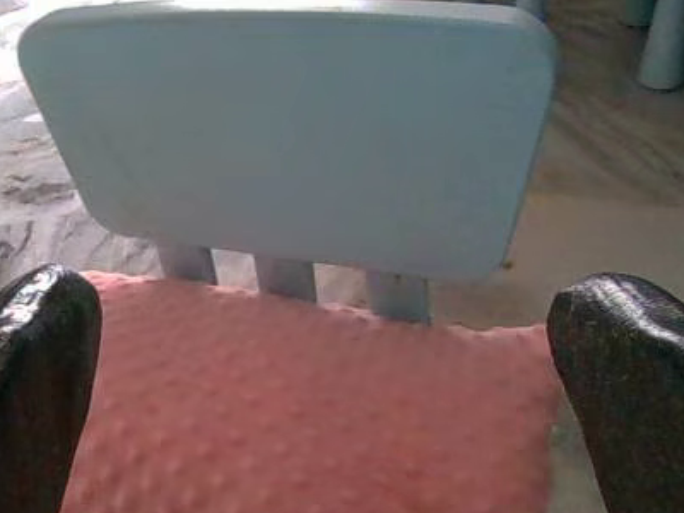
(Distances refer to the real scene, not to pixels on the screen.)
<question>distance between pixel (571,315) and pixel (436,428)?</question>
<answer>31.5cm</answer>
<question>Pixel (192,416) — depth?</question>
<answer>41.1cm</answer>
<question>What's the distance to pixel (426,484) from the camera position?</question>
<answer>37.9cm</answer>
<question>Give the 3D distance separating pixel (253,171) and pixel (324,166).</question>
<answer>5.1cm</answer>
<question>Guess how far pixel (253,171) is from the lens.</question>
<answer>46.8cm</answer>
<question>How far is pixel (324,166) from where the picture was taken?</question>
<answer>45.0cm</answer>
